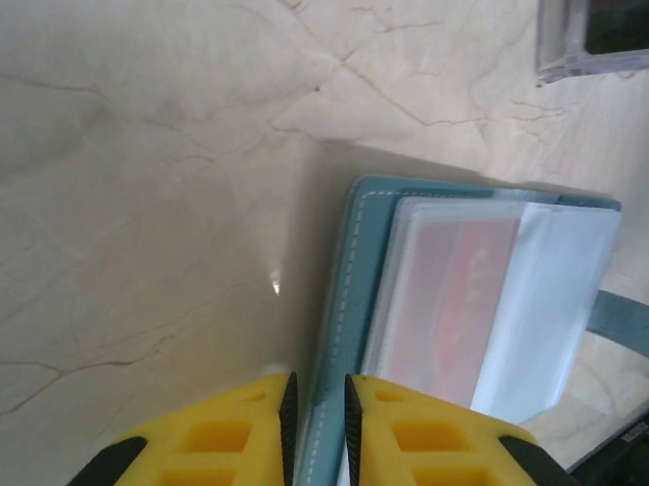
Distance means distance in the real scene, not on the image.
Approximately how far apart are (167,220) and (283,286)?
0.103 feet

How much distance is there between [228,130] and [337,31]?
0.03 metres

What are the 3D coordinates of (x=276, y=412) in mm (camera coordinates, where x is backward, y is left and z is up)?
(-69, 8, -29)

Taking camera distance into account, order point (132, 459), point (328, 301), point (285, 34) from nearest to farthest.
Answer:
1. point (132, 459)
2. point (285, 34)
3. point (328, 301)

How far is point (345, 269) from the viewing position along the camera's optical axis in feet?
0.29

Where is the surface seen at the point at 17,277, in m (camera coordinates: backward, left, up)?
(-0.064, 0.050, -0.006)

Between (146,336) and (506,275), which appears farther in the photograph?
(506,275)

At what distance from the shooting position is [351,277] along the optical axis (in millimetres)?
88

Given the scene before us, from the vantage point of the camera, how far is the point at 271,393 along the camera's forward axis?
7.8 centimetres

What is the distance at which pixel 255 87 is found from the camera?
7.6cm

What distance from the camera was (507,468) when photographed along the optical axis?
5.4cm

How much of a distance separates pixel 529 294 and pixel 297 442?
0.317ft

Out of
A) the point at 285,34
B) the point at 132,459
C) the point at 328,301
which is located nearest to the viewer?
the point at 132,459

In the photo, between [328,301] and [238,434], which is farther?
[328,301]

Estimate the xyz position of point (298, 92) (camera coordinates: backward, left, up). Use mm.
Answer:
(-82, 5, 31)

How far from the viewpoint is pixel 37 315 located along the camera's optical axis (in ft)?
0.22

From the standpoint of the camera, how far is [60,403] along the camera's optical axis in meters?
0.07

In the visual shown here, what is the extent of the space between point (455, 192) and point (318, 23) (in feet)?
0.17

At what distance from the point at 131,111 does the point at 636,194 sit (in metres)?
0.22

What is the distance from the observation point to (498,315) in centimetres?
13.5

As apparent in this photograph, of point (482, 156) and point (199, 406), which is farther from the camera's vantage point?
point (482, 156)

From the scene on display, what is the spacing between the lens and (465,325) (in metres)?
0.12

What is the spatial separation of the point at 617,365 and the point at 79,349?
31.4 centimetres
